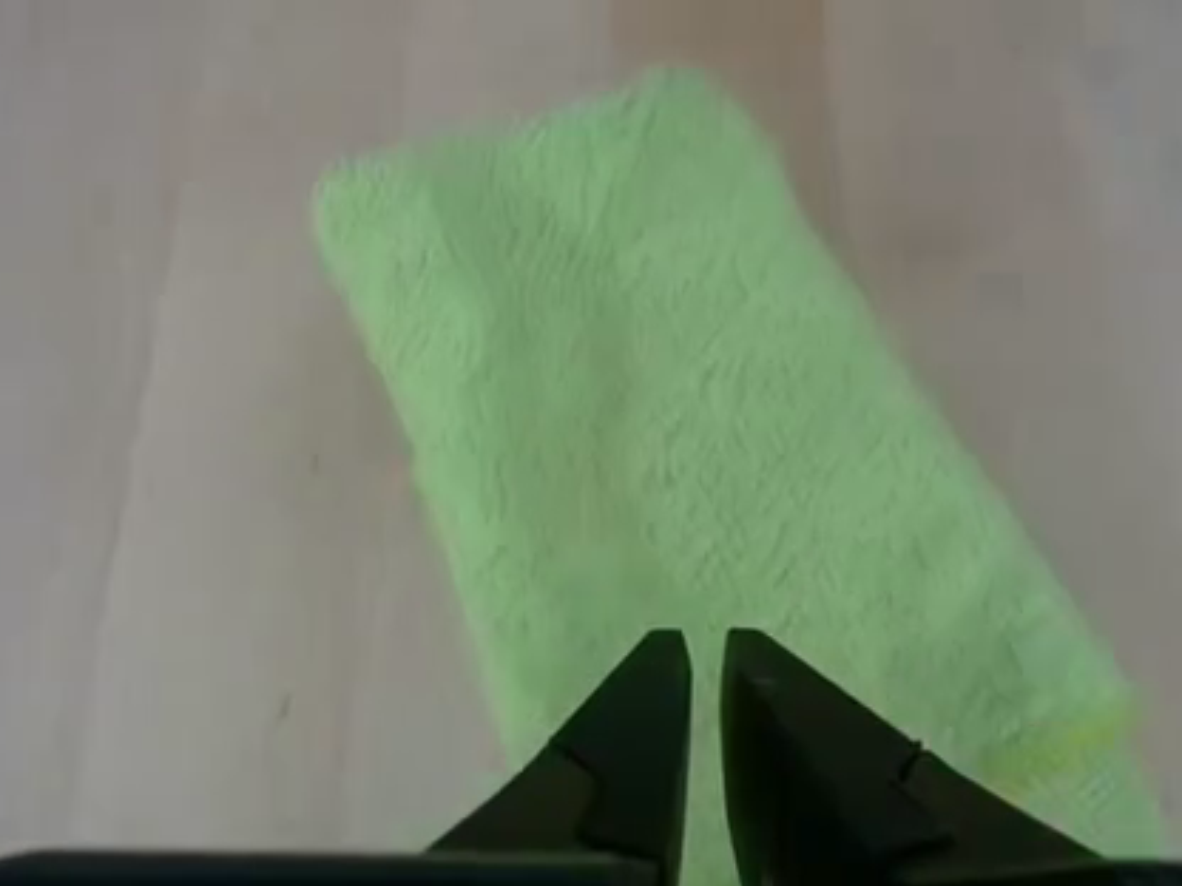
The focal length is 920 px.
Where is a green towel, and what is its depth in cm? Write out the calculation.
Pixel: (700, 472)
Edges: (469, 624), (944, 425)
Apparent span = sqrt((944 - 469)^2 + (624 - 425)^2) = 515 px
True span: about 8.7 cm
Distance = focal length * true span / apparent span = 920 * 8.7 / 515 = 15.5 cm
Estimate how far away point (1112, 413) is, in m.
0.167
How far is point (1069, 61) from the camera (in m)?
0.195
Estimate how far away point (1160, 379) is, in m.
0.168
